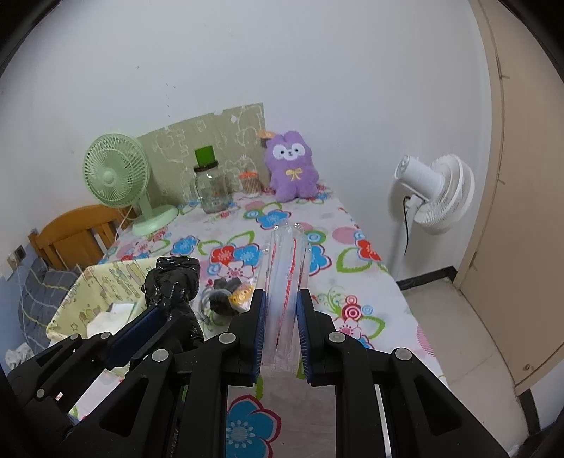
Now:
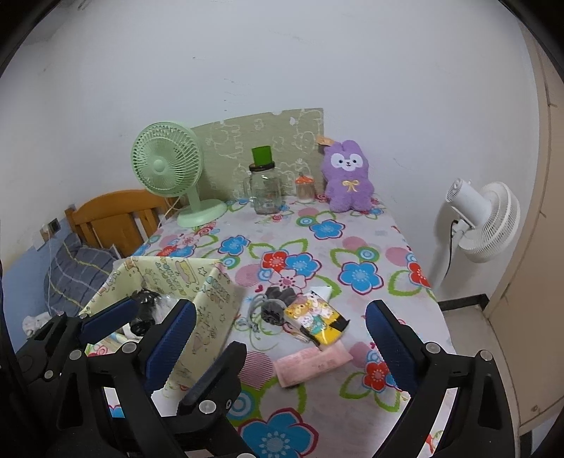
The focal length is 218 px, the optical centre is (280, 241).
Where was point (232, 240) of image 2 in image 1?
[183, 241]
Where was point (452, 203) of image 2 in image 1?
[401, 179]
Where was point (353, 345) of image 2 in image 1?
hidden
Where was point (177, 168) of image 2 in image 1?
[125, 177]
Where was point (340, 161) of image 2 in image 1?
[282, 152]
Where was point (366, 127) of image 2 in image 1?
[307, 116]
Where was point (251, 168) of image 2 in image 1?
[195, 169]
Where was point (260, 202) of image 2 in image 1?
[208, 201]
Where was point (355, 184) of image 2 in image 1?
[298, 173]
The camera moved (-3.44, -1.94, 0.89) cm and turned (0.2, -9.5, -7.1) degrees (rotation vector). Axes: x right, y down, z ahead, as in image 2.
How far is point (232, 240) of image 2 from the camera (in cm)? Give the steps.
Match in image 1: (183, 241)
Lens distortion: too large to triangulate
Depth ≈ 51.1 cm
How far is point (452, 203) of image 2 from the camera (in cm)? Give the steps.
Match in image 1: (401, 179)
Lens distortion: too large to triangulate
Depth ≈ 50.1 cm
